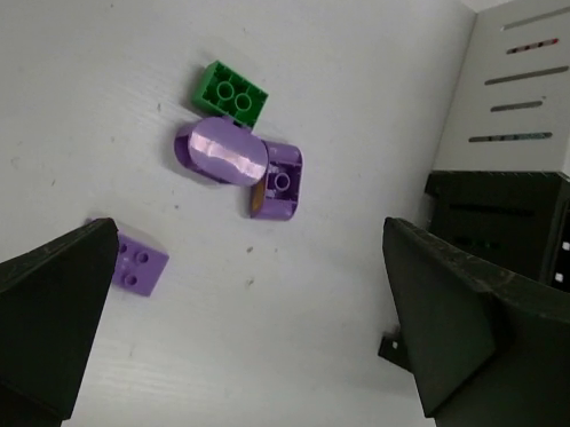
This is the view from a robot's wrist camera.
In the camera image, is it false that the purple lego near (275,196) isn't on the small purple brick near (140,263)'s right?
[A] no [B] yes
B
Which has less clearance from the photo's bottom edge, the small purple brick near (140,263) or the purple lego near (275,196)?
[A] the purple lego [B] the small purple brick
B
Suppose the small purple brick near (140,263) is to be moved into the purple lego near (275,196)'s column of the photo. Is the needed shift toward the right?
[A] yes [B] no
A
